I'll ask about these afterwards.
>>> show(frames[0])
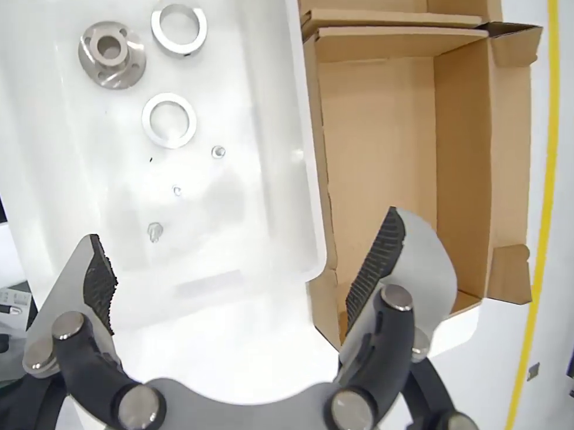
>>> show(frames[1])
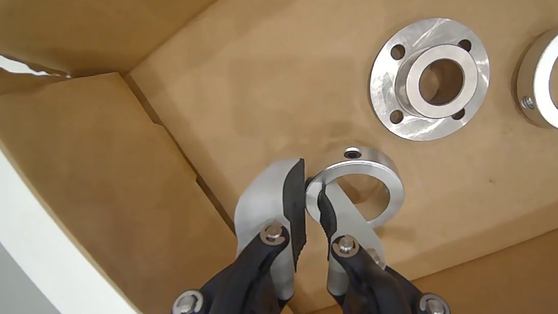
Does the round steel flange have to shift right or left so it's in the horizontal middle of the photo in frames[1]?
left
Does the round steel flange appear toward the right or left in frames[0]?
left
